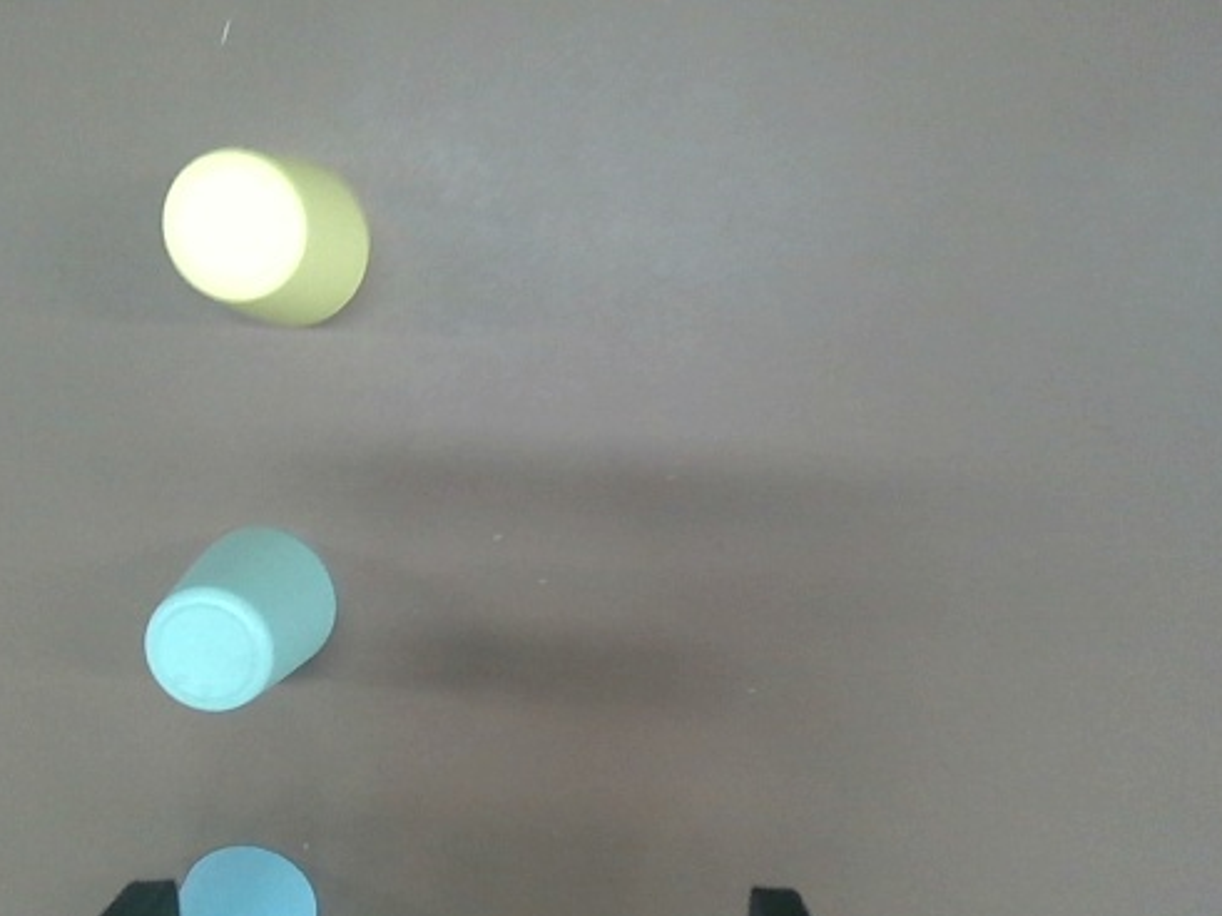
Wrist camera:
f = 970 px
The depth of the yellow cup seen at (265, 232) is 368 millimeters.
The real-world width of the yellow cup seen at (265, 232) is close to 60 millimeters.
